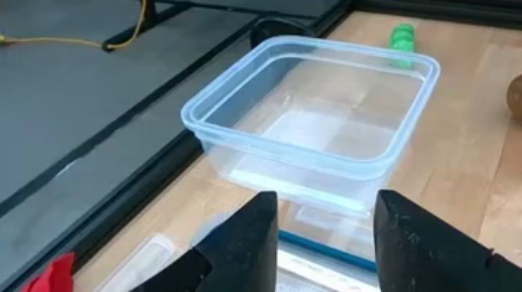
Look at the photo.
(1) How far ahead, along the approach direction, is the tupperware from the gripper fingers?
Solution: About 328mm.
